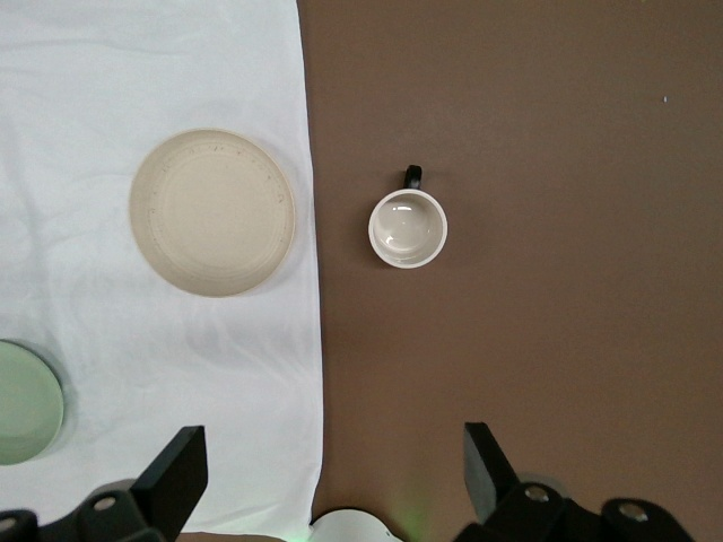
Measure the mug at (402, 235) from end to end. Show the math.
Physical span ≈ 10.7 cm
Opposite edges: (382, 260), (433, 198)
Apparent span = √((433 − 382)² + (260 − 198)²) = 80 px
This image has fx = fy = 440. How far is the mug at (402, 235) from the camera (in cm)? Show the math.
Distance = focal length × physical span / apparent span = 440 × 10.7 / 80 = 58.9 cm
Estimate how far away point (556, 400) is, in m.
0.653
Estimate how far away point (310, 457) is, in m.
0.674
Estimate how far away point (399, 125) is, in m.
0.588
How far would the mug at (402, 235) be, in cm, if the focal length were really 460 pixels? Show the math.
Distance = focal length × physical span / apparent span = 460 × 10.7 / 80 = 61.5 cm
